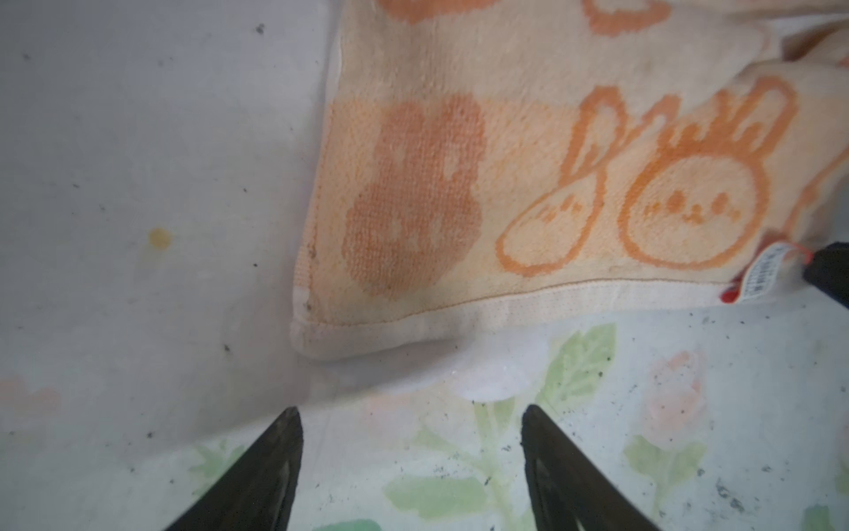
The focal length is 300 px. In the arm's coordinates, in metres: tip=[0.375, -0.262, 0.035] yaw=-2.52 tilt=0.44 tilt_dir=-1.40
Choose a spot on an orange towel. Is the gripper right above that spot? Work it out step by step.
Orange towel: at (529, 184)
Going straight down, the gripper lands at: (399, 391)
Gap right in the picture ≈ 0.042 m
Gap up in the picture ≈ 0.074 m
Picture right, in the arm's axes = (cos(yaw), sin(yaw)) = (cos(-2.52), sin(-2.52)) = (-0.813, -0.582)
Picture up, in the arm's axes = (-sin(yaw), cos(yaw)) = (0.582, -0.813)
Move = gap right * picture right + gap up * picture up = 0.042 * (-0.813, -0.582) + 0.074 * (0.582, -0.813) = (0.009, -0.085) m
Target = tip + move = (0.375, -0.262) + (0.009, -0.085) = (0.384, -0.347) m
Distance to move = sqrt(0.009^2 + (-0.085)^2) = 0.085 m
Lined up (within 0.02 m)? 0.085 >= 0.02, so no
